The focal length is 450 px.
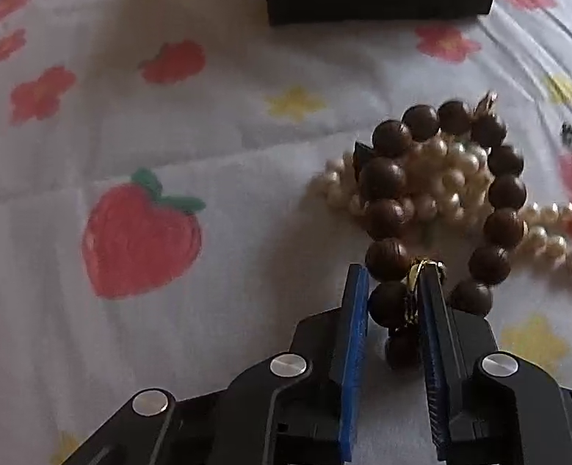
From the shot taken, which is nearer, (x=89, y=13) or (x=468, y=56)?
(x=468, y=56)

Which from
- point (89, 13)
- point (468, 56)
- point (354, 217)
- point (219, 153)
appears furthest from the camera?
point (89, 13)

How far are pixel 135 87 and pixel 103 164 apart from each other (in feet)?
0.16

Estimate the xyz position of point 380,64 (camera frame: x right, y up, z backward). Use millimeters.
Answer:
(44, 80, -201)

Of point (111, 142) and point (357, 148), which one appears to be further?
point (111, 142)

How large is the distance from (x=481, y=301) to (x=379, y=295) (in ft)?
0.11

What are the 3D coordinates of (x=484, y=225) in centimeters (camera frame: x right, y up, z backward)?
(6.4, 0.1, -13.7)

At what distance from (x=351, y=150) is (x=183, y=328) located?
3.64 inches

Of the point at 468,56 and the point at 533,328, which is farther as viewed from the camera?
the point at 468,56

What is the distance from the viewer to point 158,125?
190mm

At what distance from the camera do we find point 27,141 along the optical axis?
0.636 feet

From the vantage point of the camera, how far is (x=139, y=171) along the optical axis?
0.584ft

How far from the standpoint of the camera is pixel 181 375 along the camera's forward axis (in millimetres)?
134

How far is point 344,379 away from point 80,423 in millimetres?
99

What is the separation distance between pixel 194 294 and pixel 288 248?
0.04 m

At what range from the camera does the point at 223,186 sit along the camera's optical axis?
17.1cm

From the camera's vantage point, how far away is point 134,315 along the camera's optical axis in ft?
0.48

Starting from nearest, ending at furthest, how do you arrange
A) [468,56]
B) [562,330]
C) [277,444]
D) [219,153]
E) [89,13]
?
[277,444], [562,330], [219,153], [468,56], [89,13]

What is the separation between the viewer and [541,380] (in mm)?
68

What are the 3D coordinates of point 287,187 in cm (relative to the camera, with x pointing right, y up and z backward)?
(0.0, 1.6, -16.8)

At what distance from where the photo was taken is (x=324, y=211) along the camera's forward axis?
0.529ft

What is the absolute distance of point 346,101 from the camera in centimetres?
18.9

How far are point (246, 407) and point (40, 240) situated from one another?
0.429 ft
